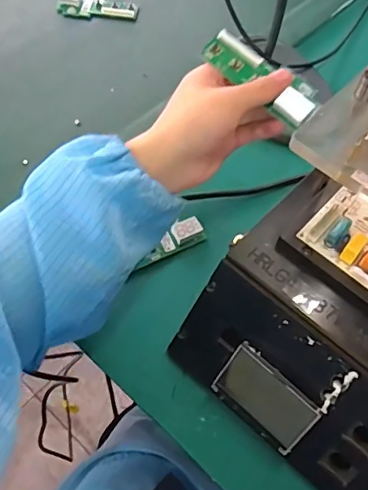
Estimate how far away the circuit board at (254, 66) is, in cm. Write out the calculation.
Endpoints: (211, 40), (310, 115)
Real size ≈ 9.6 cm
Size in the image = √((310 − 211)² + (115 − 40)²) = 124 px
Focal length ≈ 500 px
Depth = focal length × real size ÷ size in the image = 500 × 9.6 ÷ 124 = 38.7 cm
